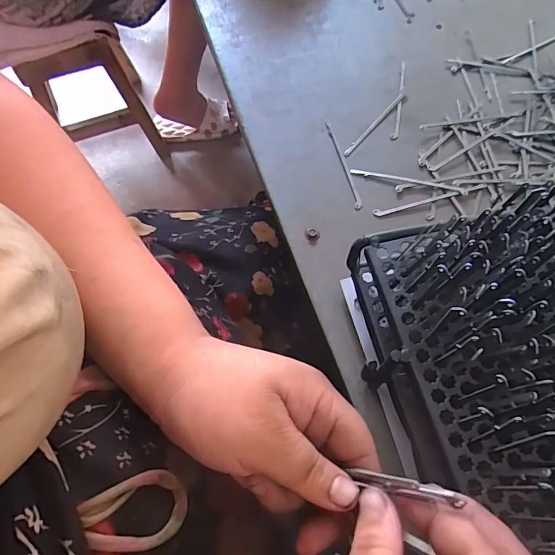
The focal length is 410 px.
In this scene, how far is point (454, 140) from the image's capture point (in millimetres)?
419

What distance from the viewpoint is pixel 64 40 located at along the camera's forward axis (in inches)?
28.10

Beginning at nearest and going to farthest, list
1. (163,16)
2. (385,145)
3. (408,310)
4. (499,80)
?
(408,310) → (385,145) → (499,80) → (163,16)

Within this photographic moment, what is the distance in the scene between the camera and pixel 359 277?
0.996 feet

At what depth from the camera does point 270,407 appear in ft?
0.619

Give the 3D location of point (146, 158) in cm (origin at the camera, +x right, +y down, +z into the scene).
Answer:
(-32.7, -29.8, 101.8)

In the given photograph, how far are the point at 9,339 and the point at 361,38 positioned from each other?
19.75 inches

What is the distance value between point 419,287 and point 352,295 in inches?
3.20

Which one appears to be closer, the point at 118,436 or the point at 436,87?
the point at 118,436

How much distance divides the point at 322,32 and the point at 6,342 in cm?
49.4

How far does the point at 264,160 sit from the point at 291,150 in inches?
1.29

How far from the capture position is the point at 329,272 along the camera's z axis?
1.185ft

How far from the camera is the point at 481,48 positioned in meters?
0.487

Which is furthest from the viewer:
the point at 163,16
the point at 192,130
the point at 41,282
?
the point at 163,16

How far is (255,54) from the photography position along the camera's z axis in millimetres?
471

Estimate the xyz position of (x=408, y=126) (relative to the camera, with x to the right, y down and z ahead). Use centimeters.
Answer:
(13.7, -15.9, 42.8)

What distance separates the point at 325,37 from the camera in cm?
47.9

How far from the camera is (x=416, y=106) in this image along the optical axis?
43.7 centimetres

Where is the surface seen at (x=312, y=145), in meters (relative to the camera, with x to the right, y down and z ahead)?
(0.036, -0.137, 0.424)

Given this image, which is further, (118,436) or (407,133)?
(407,133)

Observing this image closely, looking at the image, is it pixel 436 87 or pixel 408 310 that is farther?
pixel 436 87

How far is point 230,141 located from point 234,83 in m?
0.616

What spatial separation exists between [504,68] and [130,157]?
830 millimetres
